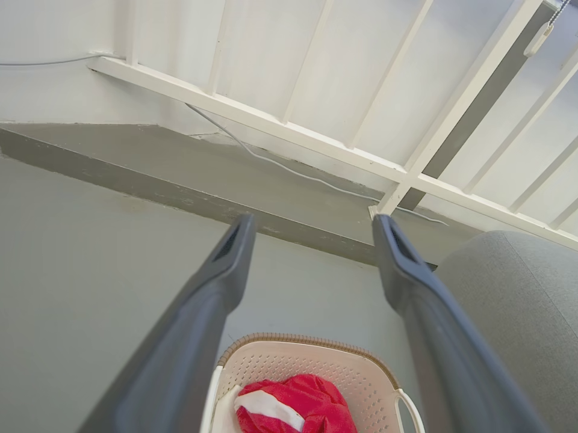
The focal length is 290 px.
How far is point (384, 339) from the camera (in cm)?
69.4
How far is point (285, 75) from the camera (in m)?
0.923
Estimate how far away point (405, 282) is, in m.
0.077
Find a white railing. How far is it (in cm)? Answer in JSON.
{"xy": [123, 70], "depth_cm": 67.2}
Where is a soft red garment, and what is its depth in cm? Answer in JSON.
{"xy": [305, 405], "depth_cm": 43.8}
